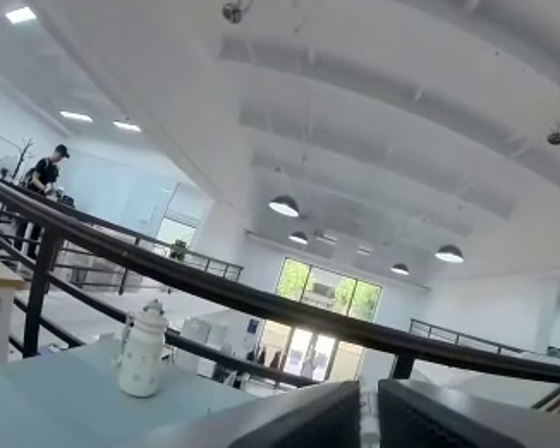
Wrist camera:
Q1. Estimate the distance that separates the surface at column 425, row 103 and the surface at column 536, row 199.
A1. 2.82 metres

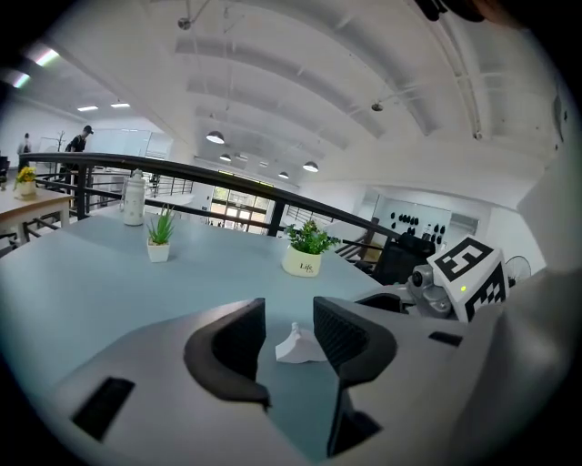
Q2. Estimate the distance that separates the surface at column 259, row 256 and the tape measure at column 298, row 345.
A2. 0.35 metres

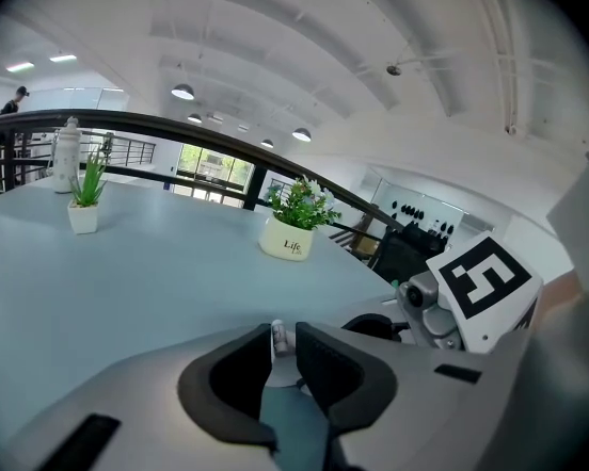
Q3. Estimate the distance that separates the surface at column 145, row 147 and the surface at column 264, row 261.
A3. 6.98 metres

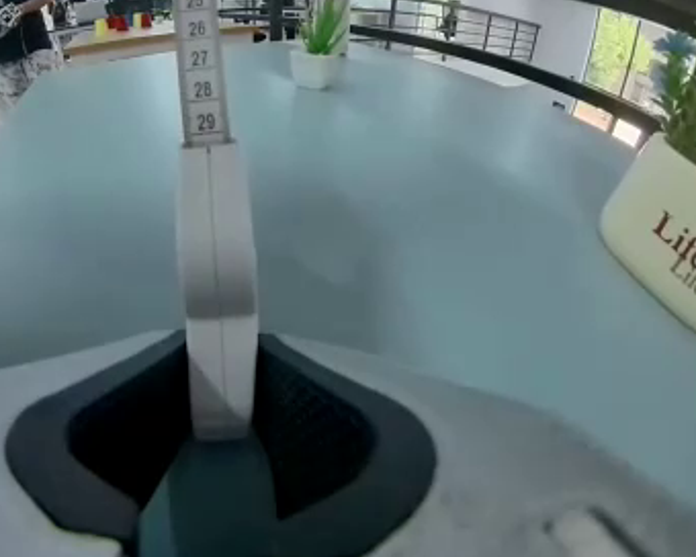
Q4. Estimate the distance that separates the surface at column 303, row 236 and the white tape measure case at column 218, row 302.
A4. 0.09 metres

